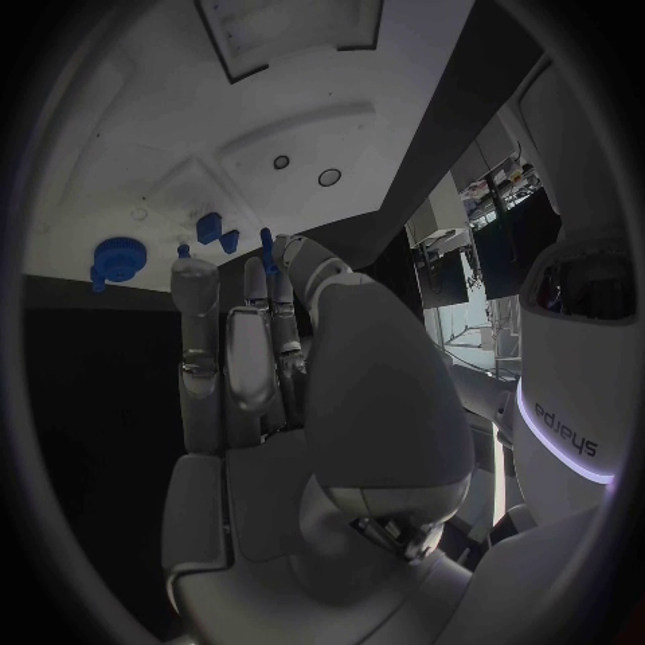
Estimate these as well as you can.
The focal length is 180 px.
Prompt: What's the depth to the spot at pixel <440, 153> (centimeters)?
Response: ~14 centimeters

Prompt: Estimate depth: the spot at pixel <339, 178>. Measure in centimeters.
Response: ~16 centimeters

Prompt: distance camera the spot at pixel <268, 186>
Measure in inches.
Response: ~5 inches

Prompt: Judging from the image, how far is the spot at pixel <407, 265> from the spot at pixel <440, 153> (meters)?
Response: ~1.51 meters

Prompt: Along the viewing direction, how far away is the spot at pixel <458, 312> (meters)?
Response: ~3.09 meters

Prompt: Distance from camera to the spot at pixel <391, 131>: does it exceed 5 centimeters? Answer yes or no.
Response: yes

